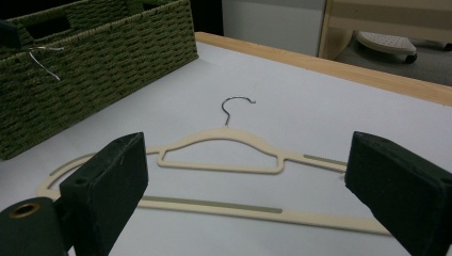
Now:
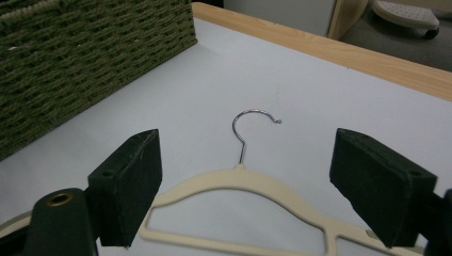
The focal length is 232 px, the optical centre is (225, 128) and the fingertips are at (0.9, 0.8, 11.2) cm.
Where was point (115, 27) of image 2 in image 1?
[142, 43]
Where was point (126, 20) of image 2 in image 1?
[149, 39]
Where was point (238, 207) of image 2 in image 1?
[223, 148]
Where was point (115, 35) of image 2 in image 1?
[141, 49]
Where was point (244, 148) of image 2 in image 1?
[229, 117]
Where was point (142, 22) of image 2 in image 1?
[159, 41]
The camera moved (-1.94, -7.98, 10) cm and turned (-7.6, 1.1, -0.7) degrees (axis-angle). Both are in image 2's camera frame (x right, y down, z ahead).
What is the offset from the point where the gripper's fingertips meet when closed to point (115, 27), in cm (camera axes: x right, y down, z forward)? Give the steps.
In image 1: (142, 43)
Lens distortion: small
With the camera's turn undone = (142, 43) rotated by (7.6, -1.1, 0.7) degrees = (133, 4)
Shift in y = 4 - 27 = -23 px
Pixels from centre = 4 - 128 = -124 px
Depth = (focal length * move down - pixels from centre * move ahead) / shift = (232 * (-7.98) - (-124) * 10) / (-23) = (-1851.36 - (-1240)) / (-23) = -611.36 / (-23) = 26.6 cm
Right of the camera ≈ -12.6 cm
Down from the camera ≈ -11.7 cm
Offset = (right, down, depth) - fingertips = (-12.6, -11.7, 26.6) - (0.9, 0.8, 11.2) = (-13.5, -12.5, 15.4) cm
Would the fingertips close on that exact spot? no
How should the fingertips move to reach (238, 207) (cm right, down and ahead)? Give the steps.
In image 1: (223, 148)
Lens distortion: small
With the camera's turn undone = (223, 148) rotated by (7.6, -1.1, 0.7) degrees = (218, 117)
Shift in y = 117 - 207 = -90 px
Pixels from centre = 117 - 128 = -11 px
Depth = (focal length * move down - pixels from centre * move ahead) / shift = (232 * (-7.98) - (-11) * 10) / (-90) = (-1851.36 - (-110)) / (-90) = -1741.36 / (-90) = 19.3 cm
Right of the camera = (x - centre x) * depth / focal length = (238 - 225) * 19.3 / 232 = 1.1 cm
Down from the camera = (y - centre y) * depth / focal length = (207 - 128) * 19.3 / 232 = 6.6 cm
Offset = (right, down, depth) - fingertips = (1.1, 6.6, 19.3) - (0.9, 0.8, 11.2) = (0.2, 5.8, 8.1) cm
Would the fingertips close on that exact spot? no
